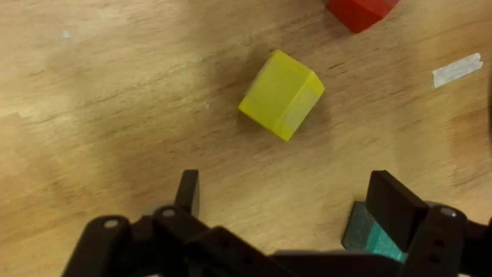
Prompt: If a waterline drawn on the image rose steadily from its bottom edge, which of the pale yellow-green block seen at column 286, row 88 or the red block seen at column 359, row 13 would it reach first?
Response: the pale yellow-green block

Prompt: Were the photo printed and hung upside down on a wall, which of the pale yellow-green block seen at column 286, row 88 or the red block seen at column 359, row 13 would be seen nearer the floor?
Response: the red block

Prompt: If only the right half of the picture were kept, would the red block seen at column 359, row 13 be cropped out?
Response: no

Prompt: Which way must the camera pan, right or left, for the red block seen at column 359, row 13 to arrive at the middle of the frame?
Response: right

